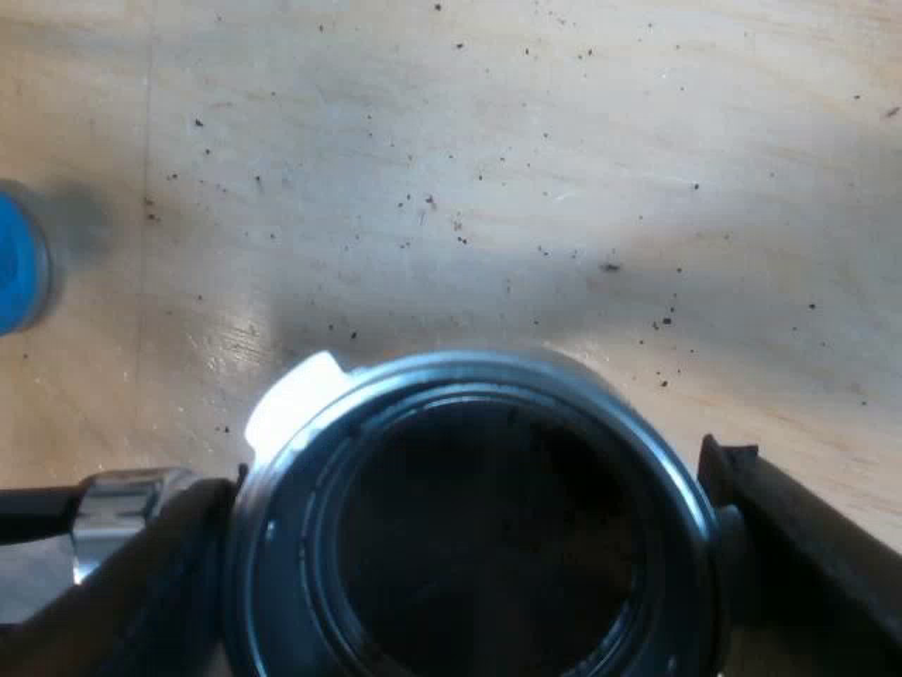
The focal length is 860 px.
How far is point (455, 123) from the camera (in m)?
0.231
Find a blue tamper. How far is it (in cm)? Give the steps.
Pixel: (14, 261)
Opposite edges: (26, 210), (26, 326)
Apparent size = 326 − 210 = 116 px
True size ≈ 3.8 cm
Distance = focal length × true size ÷ apparent size = 860 × 3.8 ÷ 116 = 28.2 cm
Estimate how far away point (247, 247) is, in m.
0.259
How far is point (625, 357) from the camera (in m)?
0.224
